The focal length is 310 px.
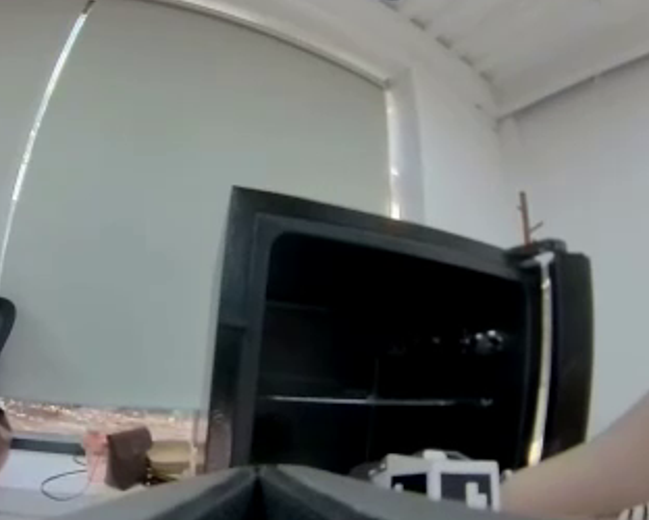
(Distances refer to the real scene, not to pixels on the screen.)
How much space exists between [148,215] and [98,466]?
2.907 ft

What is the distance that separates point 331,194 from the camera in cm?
152.5

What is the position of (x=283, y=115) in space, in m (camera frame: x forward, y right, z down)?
(1.470, -0.170, -0.695)

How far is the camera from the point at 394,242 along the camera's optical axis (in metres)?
0.29

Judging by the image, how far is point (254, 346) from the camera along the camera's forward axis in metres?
0.21

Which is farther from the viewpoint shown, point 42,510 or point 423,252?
point 42,510

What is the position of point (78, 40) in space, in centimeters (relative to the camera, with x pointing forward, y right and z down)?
(98.9, -97.8, -102.6)

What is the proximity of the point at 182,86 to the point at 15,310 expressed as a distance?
44.15 inches

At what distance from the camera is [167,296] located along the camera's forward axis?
1.02 m

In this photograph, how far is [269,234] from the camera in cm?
24.6

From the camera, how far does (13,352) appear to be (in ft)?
2.21

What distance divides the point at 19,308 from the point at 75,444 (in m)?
0.53

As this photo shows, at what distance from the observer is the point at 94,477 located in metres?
0.62

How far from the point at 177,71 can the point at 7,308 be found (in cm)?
118.9

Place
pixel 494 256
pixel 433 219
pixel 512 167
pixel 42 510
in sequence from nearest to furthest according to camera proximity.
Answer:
pixel 494 256 → pixel 42 510 → pixel 433 219 → pixel 512 167

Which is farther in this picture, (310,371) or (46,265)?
(46,265)

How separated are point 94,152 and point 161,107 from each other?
1.124 ft

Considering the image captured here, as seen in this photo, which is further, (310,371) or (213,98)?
(213,98)

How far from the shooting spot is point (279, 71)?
152.0 cm

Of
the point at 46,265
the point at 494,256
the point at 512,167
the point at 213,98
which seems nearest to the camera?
the point at 494,256

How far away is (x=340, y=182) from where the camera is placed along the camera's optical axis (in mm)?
1574

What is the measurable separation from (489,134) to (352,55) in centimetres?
115.9

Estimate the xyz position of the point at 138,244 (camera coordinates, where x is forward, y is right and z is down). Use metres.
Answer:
(0.994, -0.654, -0.075)
